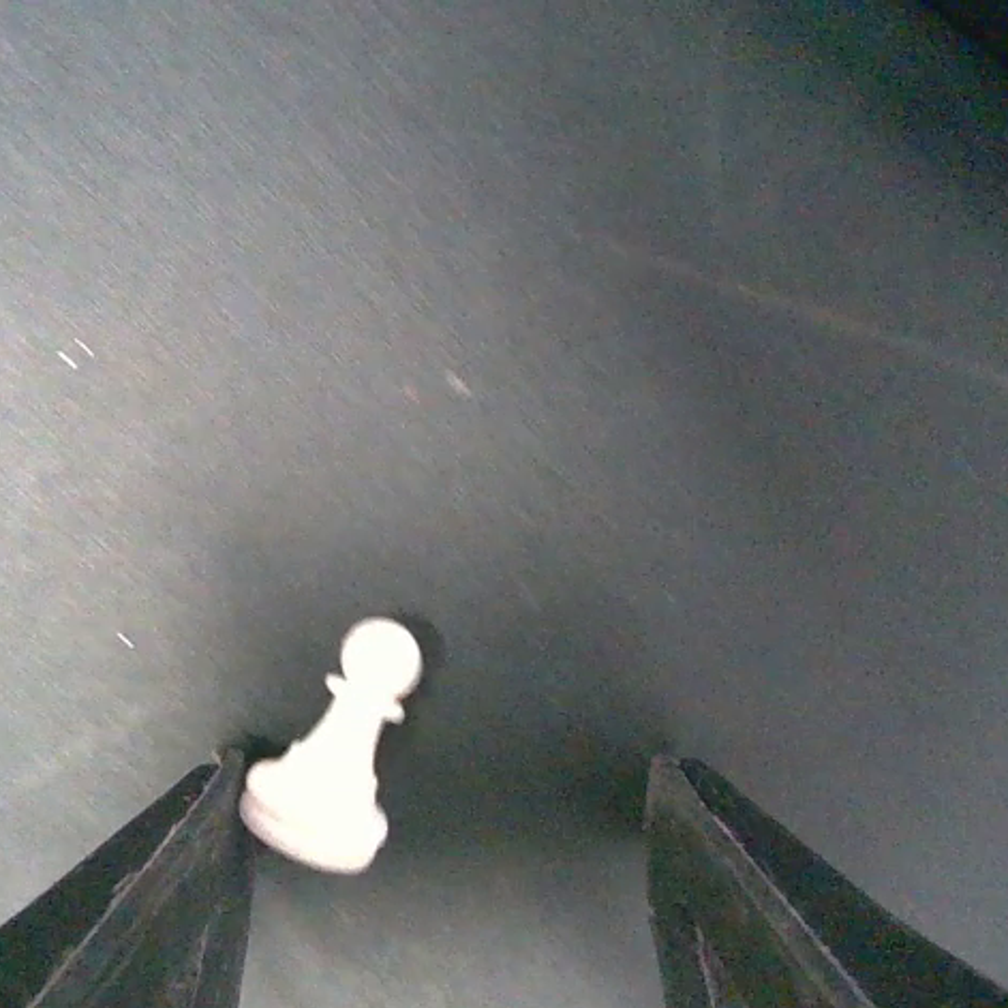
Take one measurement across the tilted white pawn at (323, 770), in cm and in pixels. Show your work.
Actual size ≈ 2.7 cm
Opposite edges: (304, 863), (355, 624)
Size in the image = √((355 - 304)² + (863 - 624)²) = 244 px
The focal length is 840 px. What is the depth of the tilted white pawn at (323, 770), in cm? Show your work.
Depth = focal length × actual size / size in the image = 840 × 2.7 / 244 = 9.3 cm
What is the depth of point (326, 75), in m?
0.081
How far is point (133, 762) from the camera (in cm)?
9.4
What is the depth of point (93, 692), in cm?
9.3
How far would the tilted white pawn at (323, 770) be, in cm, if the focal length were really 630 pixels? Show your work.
Depth = focal length × actual size / size in the image = 630 × 2.7 / 244 = 7.0 cm
